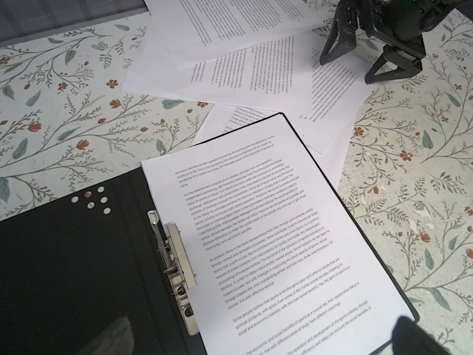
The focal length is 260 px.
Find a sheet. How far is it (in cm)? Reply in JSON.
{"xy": [298, 304], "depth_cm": 28.7}
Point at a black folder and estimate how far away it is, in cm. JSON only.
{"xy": [38, 314], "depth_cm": 26.4}
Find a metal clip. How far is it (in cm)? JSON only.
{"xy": [178, 270], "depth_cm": 28.9}
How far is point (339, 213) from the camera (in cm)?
33.8
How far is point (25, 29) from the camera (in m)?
0.463
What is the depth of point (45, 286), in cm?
27.5
